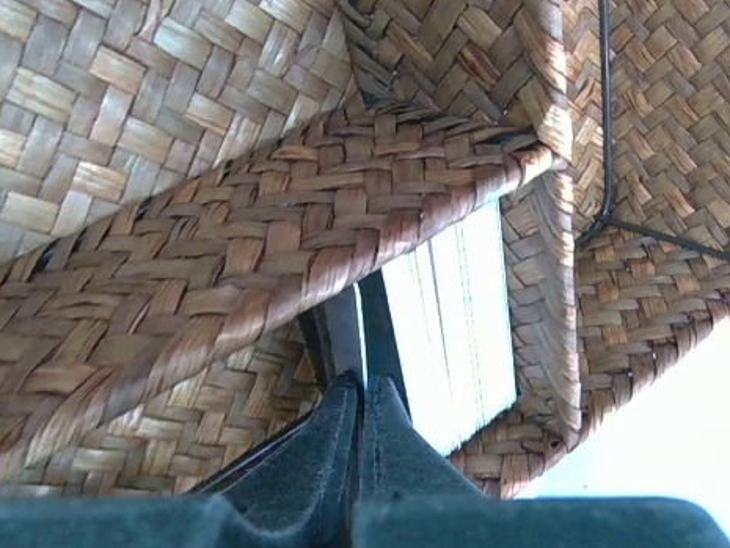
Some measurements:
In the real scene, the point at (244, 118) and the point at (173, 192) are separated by 2.8 cm, point to point.
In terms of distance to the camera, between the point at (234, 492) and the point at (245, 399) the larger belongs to the point at (245, 399).
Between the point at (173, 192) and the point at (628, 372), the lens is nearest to the point at (173, 192).
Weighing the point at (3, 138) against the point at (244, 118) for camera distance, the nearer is the point at (3, 138).
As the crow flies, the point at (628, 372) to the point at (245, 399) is 12.6 cm.
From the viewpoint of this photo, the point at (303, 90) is 17.7 cm away.
